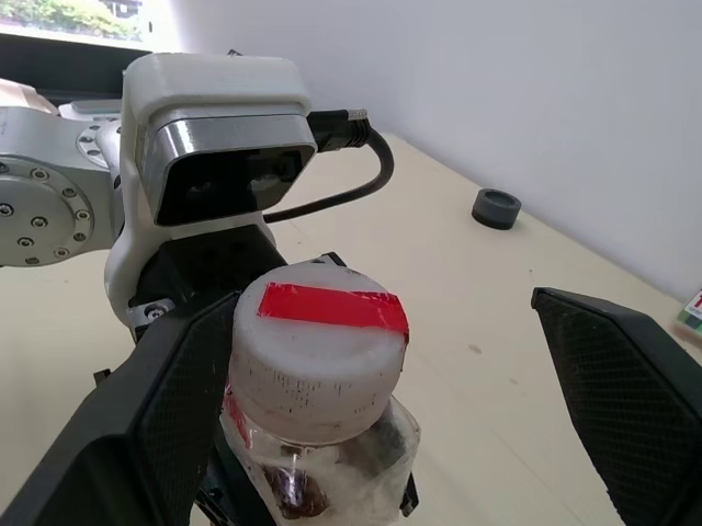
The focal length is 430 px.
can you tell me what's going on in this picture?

a clear bottle with a white lid and a strip of red tape stands between two black gripper fingers over a pale table, with a robot arm carrying a camera-like device behind it and a small black ring-shaped thing near the wall.

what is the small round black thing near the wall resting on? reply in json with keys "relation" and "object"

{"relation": "on", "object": "table"}

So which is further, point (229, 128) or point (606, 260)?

point (606, 260)

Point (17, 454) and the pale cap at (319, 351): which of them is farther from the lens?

point (17, 454)

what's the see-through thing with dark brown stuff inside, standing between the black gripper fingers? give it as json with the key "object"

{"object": "bottle"}

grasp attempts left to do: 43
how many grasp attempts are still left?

43 attempts

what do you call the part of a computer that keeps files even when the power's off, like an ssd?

a storage drive

